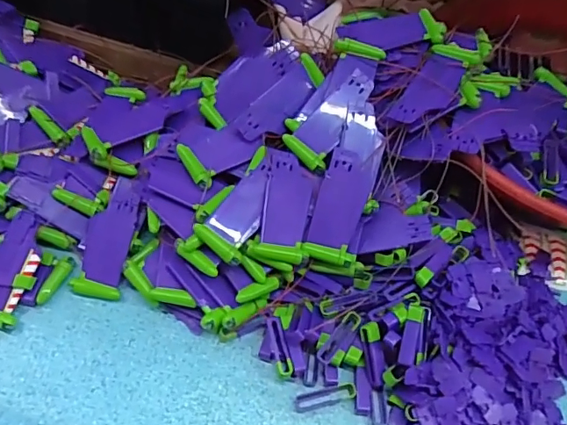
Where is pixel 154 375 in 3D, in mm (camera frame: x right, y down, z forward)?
(-99, 125, 378)

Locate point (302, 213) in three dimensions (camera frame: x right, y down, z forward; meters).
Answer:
(0.015, 0.001, 0.390)

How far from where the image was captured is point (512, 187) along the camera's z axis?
385mm

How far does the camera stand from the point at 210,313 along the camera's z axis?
381 millimetres

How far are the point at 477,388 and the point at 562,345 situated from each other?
0.303 feet

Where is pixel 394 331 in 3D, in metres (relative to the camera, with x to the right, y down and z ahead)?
(0.082, 0.088, 0.366)

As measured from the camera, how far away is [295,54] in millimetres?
425

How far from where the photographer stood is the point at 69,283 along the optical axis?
0.407 meters

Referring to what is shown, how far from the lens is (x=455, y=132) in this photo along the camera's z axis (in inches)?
15.48

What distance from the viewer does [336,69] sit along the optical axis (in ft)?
1.377

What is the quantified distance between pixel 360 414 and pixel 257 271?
0.132m

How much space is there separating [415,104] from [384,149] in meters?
0.043

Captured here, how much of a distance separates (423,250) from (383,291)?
1.94 inches

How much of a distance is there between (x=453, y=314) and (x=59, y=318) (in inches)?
12.15

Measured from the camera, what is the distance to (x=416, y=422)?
0.353m

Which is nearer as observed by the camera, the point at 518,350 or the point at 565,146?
the point at 518,350

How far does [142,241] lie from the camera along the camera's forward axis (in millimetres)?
423

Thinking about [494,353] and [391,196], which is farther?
[391,196]

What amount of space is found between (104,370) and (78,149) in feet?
0.629

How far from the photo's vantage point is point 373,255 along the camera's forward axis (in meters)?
0.412
